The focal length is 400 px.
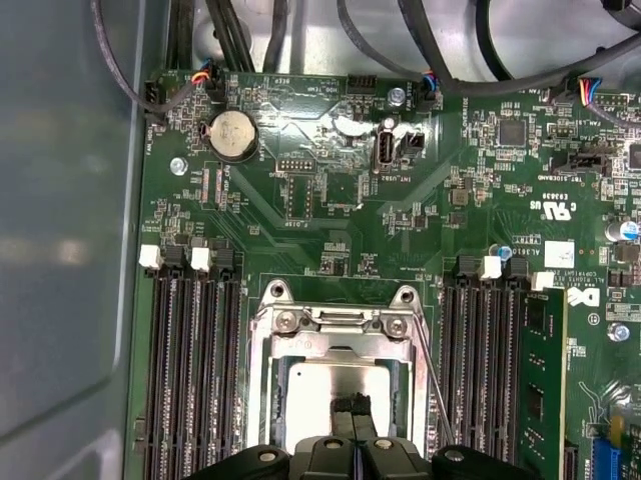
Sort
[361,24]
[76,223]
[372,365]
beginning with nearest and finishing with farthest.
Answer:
1. [76,223]
2. [372,365]
3. [361,24]

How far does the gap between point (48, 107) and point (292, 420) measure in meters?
0.141

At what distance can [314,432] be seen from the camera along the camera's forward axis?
6.32 inches

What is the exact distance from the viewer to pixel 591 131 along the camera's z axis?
0.570 ft

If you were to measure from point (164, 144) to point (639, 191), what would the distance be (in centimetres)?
21.0

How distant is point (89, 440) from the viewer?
0.148m

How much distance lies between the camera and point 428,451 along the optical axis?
0.550ft

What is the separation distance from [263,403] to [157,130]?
0.128 meters

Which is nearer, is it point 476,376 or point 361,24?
point 476,376

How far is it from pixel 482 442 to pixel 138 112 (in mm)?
204

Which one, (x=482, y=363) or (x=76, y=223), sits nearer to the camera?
(x=76, y=223)

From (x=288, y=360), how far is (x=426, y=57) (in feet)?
0.424

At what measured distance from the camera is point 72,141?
0.428 ft

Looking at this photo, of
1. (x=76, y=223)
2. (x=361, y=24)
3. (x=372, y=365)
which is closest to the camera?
(x=76, y=223)

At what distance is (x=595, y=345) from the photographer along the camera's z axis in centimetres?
17.0

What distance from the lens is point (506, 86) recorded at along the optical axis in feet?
0.547

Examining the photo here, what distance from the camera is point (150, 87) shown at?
0.167 meters

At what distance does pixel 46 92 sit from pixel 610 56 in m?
0.208

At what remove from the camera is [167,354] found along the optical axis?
169 mm

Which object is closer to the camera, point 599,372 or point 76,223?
point 76,223

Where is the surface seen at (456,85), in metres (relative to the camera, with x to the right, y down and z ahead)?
(0.055, -0.065, 0.159)

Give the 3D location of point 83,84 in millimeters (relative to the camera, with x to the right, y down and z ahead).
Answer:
(-81, -56, 135)

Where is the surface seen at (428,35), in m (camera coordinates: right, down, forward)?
(0.037, -0.071, 0.132)
